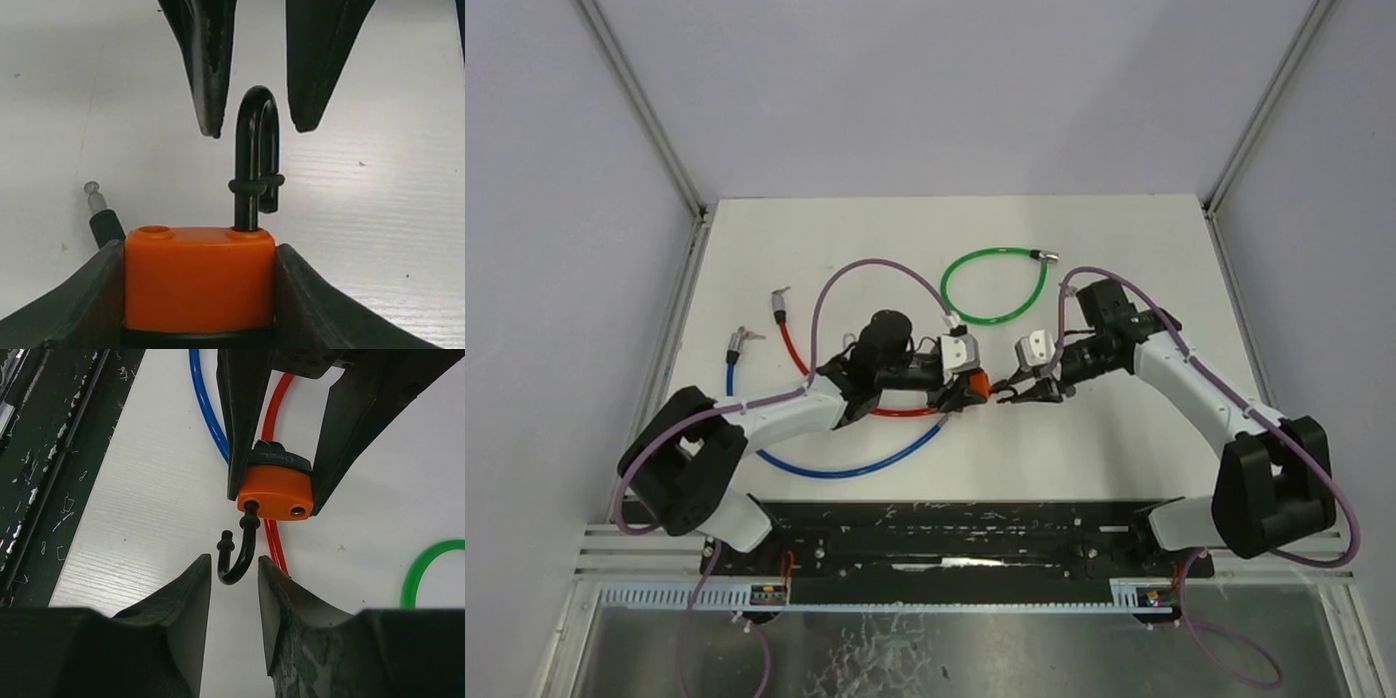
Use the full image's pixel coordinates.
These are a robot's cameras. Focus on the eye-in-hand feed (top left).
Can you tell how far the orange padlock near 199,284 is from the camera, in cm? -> 13.0
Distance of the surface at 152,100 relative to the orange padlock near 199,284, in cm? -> 20.8
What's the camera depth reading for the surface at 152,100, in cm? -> 31.8
